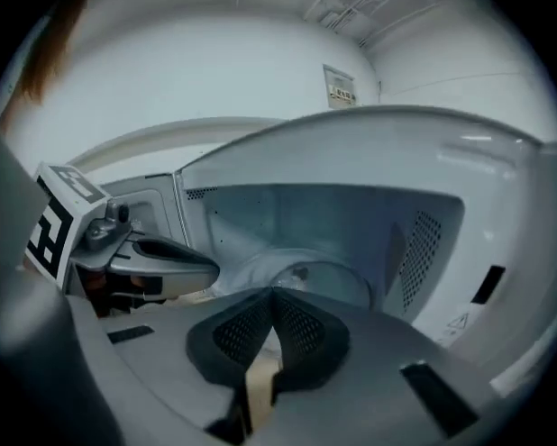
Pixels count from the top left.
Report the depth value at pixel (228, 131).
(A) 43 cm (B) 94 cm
B
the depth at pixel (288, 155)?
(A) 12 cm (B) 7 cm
B
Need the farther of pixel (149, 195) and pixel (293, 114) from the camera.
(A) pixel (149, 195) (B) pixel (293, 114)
B
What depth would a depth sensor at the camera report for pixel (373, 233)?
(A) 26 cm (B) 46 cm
A
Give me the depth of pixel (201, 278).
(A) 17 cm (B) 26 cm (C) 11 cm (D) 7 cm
C
